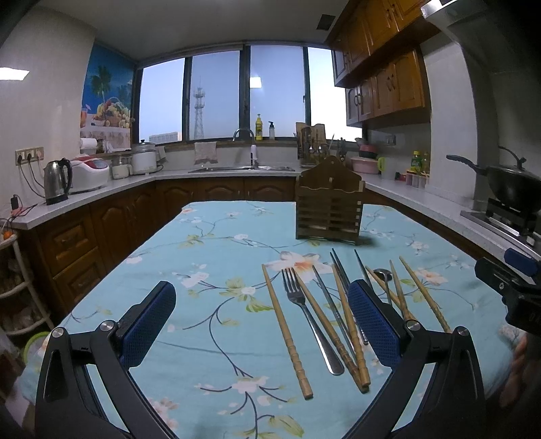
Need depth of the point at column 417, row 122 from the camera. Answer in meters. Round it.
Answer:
1.05 meters
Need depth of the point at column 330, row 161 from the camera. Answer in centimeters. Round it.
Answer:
45 centimeters
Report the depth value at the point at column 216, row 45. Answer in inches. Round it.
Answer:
65 inches
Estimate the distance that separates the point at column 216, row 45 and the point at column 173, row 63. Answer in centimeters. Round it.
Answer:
55 centimeters
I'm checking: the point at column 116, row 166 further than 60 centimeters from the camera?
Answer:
yes
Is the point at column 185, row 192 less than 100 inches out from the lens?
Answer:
yes
